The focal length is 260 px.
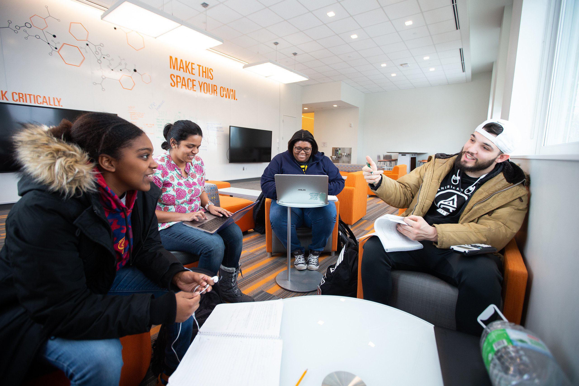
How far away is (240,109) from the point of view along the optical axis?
7340 mm

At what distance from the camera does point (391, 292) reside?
136cm

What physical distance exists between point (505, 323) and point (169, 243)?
1537 mm

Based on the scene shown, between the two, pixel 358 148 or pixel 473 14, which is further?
pixel 358 148

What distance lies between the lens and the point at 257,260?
2582mm

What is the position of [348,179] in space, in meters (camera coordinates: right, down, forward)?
(0.80, -0.19, 3.58)

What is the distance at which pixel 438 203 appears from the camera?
158 cm

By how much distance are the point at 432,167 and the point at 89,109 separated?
206 inches

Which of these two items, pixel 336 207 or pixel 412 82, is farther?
pixel 412 82

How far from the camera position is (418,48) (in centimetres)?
597

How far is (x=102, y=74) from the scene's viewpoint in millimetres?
4527

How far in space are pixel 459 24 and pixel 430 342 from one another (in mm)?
6002

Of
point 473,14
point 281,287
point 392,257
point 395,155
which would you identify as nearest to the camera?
point 392,257

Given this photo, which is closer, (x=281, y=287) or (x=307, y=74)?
(x=281, y=287)

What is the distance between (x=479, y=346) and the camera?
733mm

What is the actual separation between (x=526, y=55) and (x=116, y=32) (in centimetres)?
580

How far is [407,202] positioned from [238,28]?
16.4 ft

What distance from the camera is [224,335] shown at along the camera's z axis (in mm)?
796

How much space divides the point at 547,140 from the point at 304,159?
1660mm

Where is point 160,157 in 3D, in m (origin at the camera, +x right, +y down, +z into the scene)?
(-0.85, -0.23, 1.74)

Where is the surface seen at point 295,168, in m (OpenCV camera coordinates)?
(0.05, -0.23, 2.47)

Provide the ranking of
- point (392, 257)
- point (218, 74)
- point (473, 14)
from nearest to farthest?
point (392, 257) → point (473, 14) → point (218, 74)

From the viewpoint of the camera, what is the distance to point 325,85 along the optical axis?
9.13 metres
